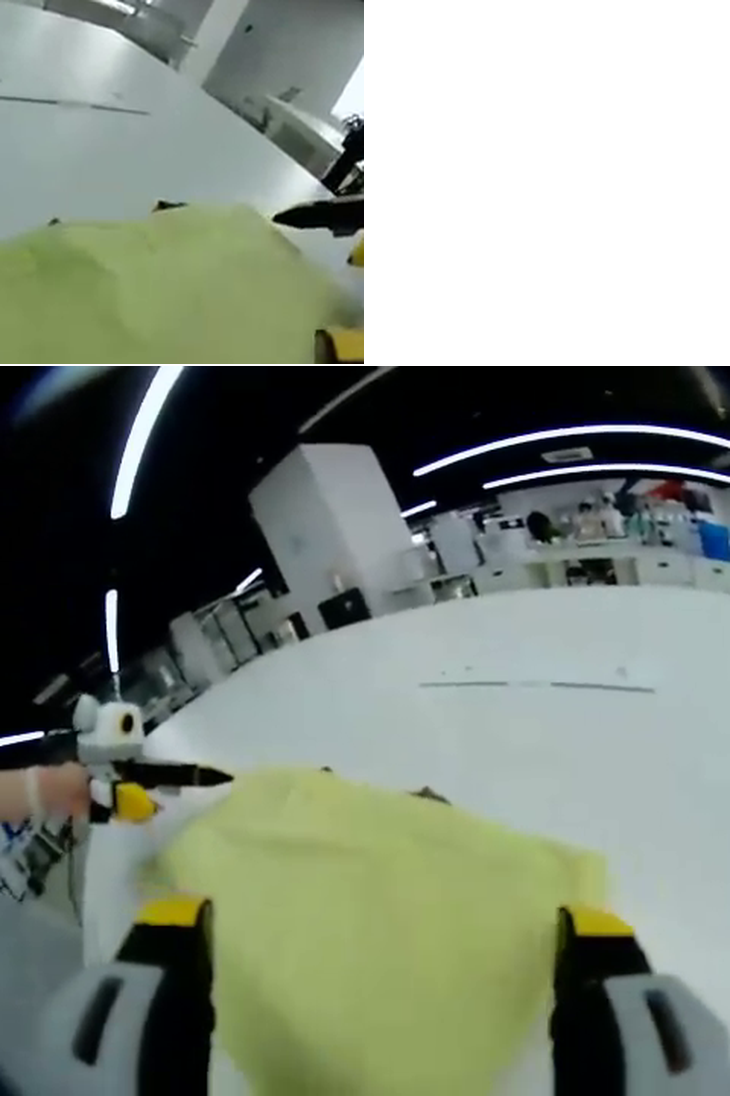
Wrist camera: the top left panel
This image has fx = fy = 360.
Input: How much larger is the depth of the point at (313, 74) than that of the point at (297, 127), in cm? Roughly is fine. Answer in JSON.
Output: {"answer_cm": 244}
Input: What's the depth to the dark template at (162, 206), in cm? Roughly is fine. Answer in JSON.
Output: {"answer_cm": 31}
Input: In terms of distance to the camera, which is greater: the point at (71, 203) or the point at (153, 38)? Answer in JSON.
Output: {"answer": "point at (153, 38)"}
Input: Who's farther from the camera here, the point at (289, 327) or the point at (93, 283)? Answer in JSON.
Output: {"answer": "point at (289, 327)"}
Input: Determine whether the point at (275, 186) is located at a distance greater than 130cm from the camera. Answer in JSON.
Output: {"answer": false}
